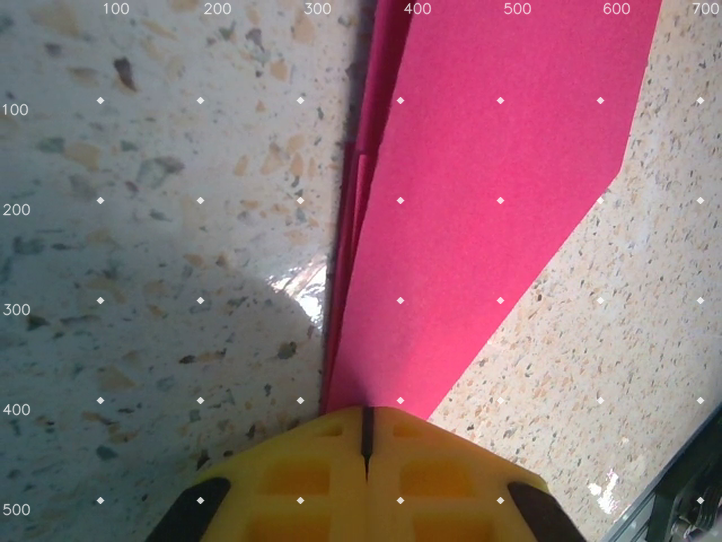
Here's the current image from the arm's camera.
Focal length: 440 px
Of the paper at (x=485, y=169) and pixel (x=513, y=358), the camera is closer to the paper at (x=485, y=169).
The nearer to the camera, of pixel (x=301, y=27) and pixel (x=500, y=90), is pixel (x=301, y=27).
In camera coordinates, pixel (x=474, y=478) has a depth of 6.4 cm.
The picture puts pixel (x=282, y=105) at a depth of 6.5 cm.
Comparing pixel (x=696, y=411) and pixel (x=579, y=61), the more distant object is pixel (x=696, y=411).
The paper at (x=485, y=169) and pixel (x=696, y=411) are 26.9 cm apart.
